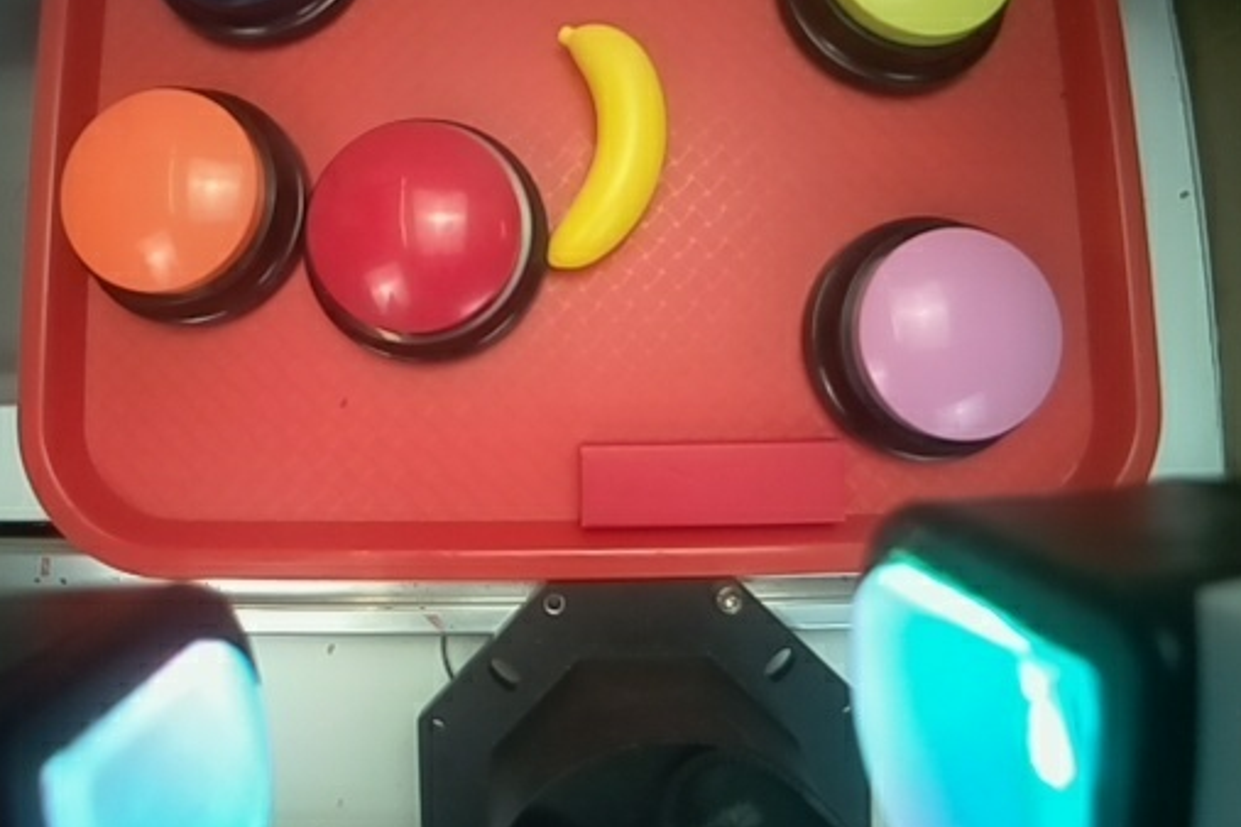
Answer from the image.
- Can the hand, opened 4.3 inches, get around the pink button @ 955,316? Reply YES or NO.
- YES
